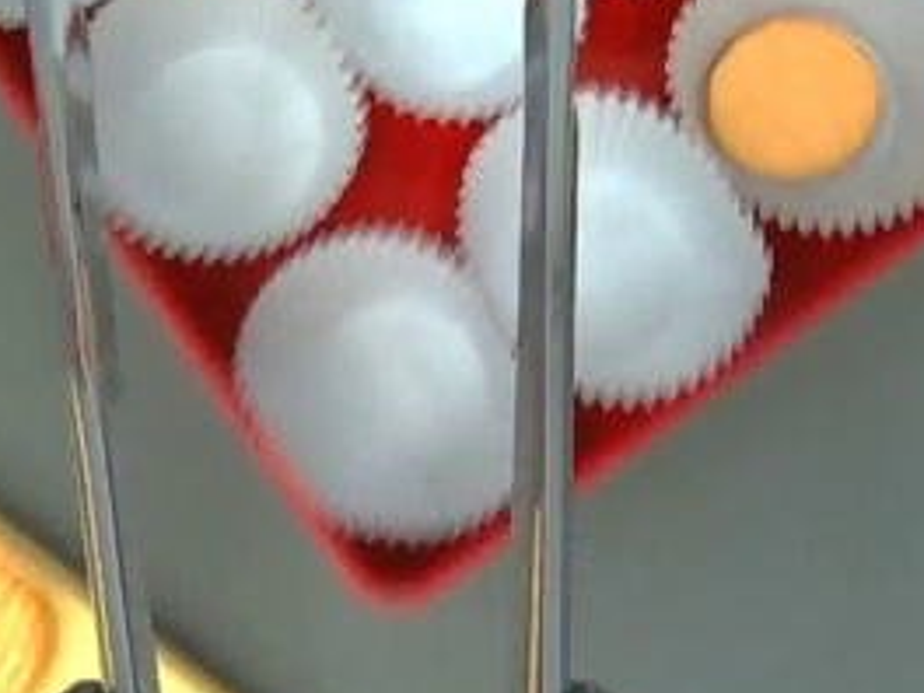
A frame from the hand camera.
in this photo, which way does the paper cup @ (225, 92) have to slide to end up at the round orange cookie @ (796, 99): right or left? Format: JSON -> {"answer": "right"}
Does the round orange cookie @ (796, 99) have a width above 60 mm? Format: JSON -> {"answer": false}
